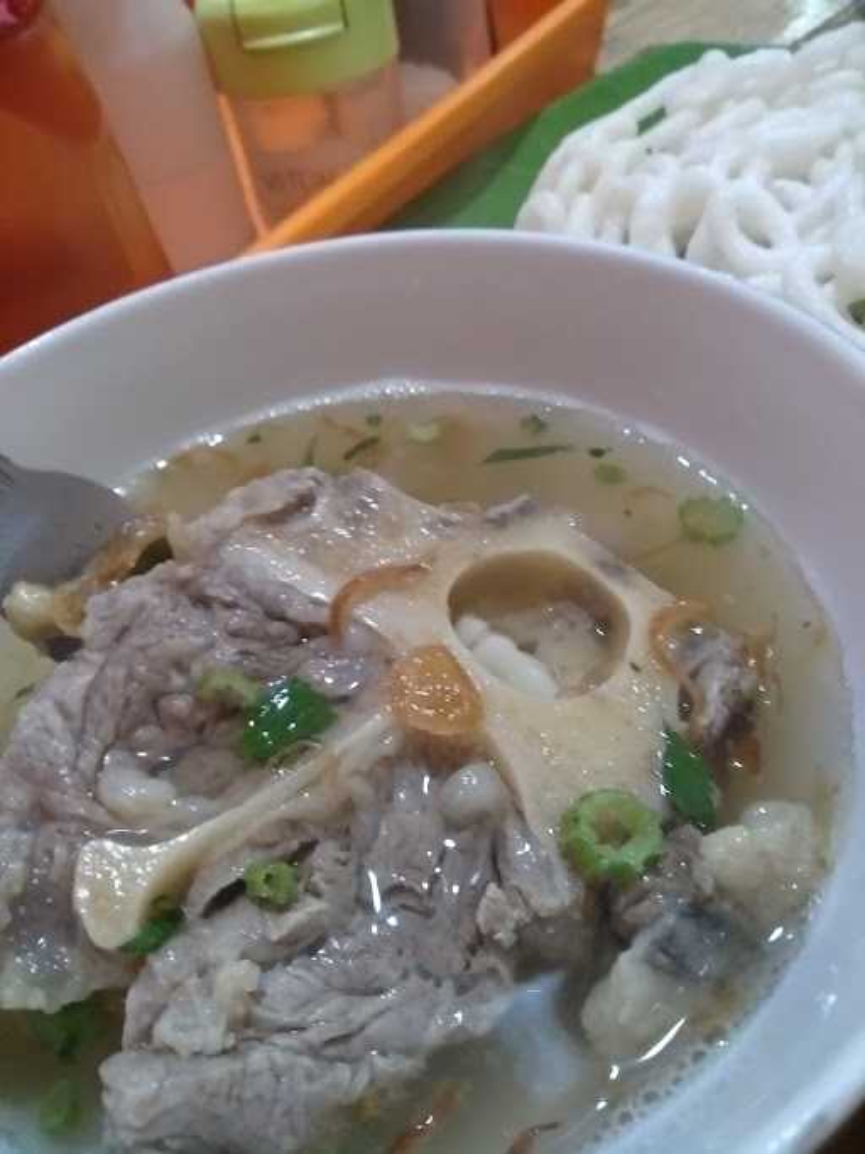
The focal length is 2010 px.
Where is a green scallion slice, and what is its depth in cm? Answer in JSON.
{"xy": [690, 783], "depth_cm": 28.3}
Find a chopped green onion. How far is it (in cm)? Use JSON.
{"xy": [610, 837], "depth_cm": 27.3}
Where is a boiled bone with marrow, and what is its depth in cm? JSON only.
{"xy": [414, 620], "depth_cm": 29.7}
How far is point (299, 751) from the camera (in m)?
0.284
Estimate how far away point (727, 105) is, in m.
0.415
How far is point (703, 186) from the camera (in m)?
0.386
